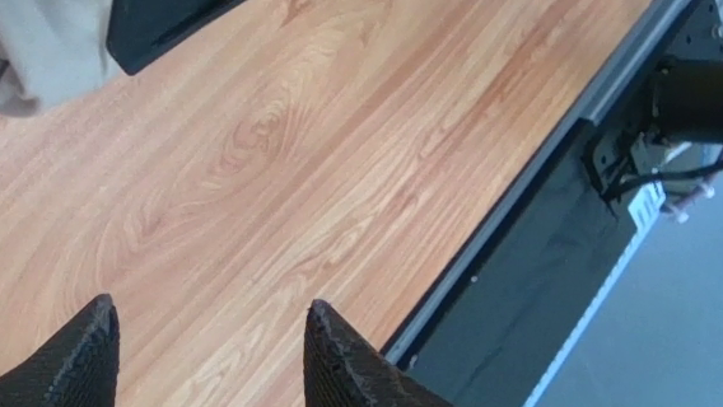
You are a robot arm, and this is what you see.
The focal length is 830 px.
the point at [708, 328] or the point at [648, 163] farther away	the point at [708, 328]
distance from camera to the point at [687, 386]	79.9 centimetres
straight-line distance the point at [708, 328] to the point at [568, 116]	30.1 centimetres
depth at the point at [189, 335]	41.0 centimetres
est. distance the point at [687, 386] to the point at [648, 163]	23.7 centimetres
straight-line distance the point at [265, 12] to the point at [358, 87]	7.7 centimetres
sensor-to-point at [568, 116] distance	63.0 centimetres
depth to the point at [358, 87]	46.9 centimetres
